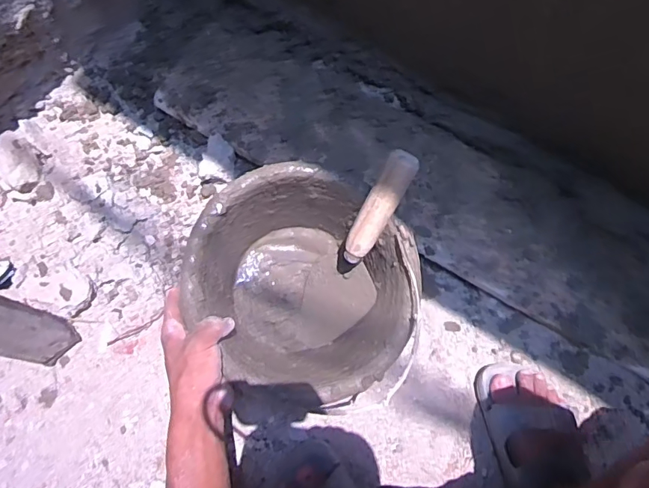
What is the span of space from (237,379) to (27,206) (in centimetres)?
43.9

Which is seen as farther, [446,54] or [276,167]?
[446,54]

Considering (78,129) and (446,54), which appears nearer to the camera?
(446,54)

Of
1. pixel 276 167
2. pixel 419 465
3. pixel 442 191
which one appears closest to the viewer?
pixel 276 167

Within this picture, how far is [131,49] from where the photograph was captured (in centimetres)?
74.0

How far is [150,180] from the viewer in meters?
0.713

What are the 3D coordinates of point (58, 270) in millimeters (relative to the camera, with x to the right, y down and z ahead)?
(-356, 36, 646)

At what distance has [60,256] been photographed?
2.182 ft

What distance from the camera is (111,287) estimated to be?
0.665m

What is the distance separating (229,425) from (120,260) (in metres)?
0.273

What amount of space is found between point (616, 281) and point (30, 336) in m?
0.745

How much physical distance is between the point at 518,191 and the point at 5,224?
28.93 inches

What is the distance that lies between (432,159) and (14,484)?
27.67 inches

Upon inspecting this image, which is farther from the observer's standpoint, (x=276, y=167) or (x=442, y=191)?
(x=442, y=191)

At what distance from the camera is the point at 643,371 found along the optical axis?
63.2 centimetres

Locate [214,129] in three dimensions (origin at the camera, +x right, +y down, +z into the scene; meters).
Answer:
(-0.158, -0.165, 0.693)

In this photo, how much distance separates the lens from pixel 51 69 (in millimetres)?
701

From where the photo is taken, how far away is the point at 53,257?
2.166 feet

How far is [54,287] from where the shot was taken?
0.638 meters

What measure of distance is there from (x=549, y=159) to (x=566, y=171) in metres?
0.027

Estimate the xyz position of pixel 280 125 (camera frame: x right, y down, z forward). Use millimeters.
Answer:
(-65, -173, 702)

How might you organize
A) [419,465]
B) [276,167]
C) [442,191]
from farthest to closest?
[442,191] > [419,465] > [276,167]

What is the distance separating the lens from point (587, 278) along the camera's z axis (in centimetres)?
66.2
